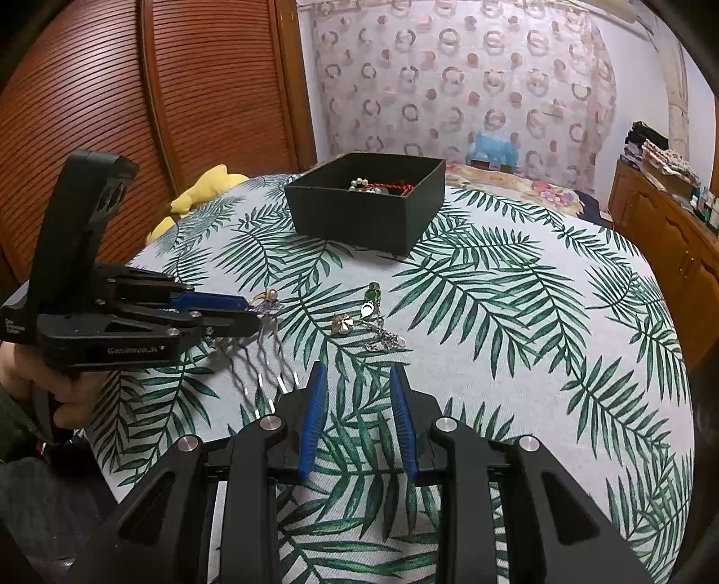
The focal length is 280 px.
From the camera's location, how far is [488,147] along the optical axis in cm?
158.9

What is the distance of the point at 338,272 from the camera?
9.15 inches

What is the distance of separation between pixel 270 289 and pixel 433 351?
0.138 m

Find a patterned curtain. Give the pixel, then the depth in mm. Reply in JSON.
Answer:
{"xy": [449, 80], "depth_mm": 1406}

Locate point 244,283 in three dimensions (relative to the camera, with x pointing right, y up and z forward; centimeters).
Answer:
(-10.3, 1.8, 23.7)

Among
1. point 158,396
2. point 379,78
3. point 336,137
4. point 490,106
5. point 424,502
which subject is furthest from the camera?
point 336,137

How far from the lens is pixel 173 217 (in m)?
0.619

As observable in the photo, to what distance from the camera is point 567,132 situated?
47.81 inches

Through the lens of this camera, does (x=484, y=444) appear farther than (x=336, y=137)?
No

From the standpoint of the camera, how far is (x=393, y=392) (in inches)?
4.36

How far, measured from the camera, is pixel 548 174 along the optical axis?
4.890 feet

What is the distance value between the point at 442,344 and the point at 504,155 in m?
1.991

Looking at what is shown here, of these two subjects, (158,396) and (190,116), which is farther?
(190,116)

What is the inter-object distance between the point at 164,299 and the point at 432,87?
2.153 metres

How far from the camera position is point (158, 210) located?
0.793 meters

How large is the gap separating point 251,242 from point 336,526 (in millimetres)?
282

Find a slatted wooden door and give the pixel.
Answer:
(134, 112)

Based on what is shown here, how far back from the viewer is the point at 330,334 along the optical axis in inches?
7.25

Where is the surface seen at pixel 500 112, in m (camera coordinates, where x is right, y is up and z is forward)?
(1.002, 1.342, 1.412)
